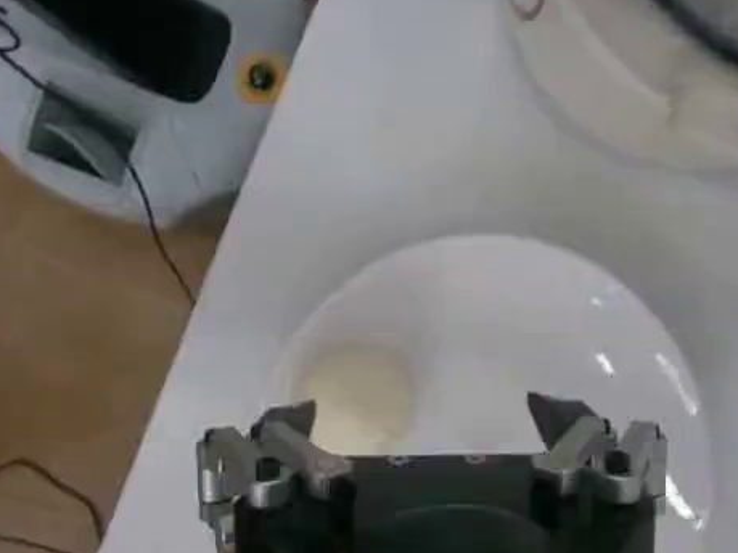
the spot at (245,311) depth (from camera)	0.370 metres
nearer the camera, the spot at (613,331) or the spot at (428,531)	The spot at (428,531)
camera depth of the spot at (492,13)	0.393 metres
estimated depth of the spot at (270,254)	0.374 metres
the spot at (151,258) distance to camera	1.106 metres
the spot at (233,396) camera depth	0.365 metres
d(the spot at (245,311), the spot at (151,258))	0.821 metres
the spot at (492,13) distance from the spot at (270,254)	0.246 metres
